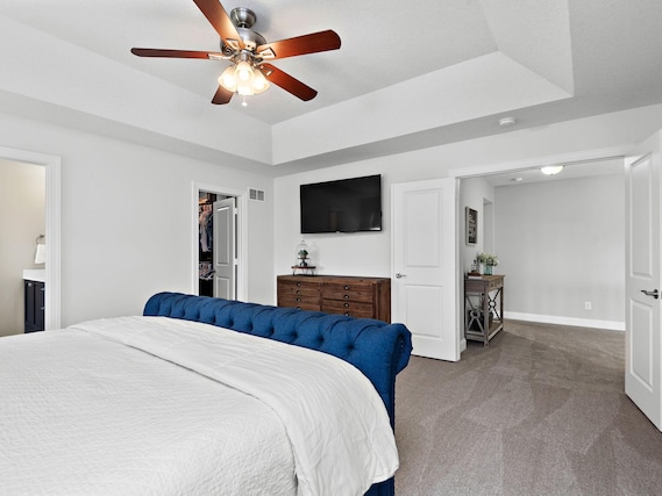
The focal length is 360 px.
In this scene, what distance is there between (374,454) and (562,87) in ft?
9.28

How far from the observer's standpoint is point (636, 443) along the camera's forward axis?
7.31ft

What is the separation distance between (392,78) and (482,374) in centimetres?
286

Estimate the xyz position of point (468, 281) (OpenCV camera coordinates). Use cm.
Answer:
(174, 43, 464)

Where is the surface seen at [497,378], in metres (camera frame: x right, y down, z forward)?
(1.51, 1.19, 3.34)

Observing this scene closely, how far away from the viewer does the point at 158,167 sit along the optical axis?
3.68 m

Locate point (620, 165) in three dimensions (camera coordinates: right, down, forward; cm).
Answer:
(389, -111, 498)

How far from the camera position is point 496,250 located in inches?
252

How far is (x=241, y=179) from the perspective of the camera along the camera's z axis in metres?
4.62

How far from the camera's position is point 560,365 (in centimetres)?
371

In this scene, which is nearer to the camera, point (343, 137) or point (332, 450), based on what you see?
point (332, 450)

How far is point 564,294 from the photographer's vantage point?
5.82 metres

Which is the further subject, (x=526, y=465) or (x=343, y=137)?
(x=343, y=137)

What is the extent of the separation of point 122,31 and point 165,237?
1.90 meters

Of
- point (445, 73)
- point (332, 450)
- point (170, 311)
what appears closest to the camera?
point (332, 450)

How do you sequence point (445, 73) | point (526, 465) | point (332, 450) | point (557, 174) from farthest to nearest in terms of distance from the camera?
1. point (557, 174)
2. point (445, 73)
3. point (526, 465)
4. point (332, 450)

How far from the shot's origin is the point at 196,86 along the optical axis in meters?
3.31

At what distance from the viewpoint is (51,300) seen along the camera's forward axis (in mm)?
2918

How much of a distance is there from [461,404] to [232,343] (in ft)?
6.52

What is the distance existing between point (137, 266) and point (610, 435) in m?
3.97

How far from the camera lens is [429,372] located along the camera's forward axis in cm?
348

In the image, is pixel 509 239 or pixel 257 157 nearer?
pixel 257 157

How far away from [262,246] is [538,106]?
3.47 m
